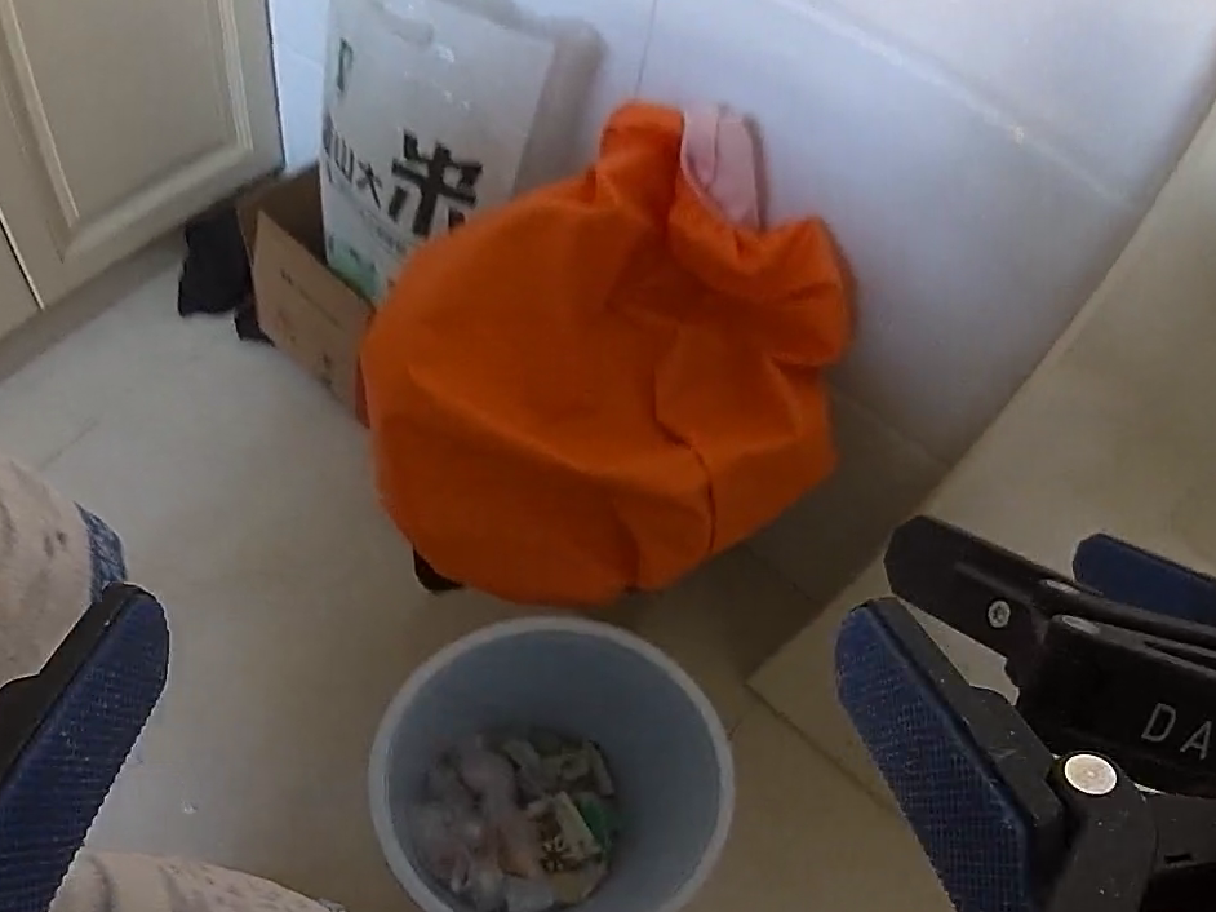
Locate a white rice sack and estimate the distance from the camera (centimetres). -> (417, 137), 66.1 centimetres
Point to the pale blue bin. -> (404, 725)
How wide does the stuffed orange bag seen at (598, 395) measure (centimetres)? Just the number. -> 37.9
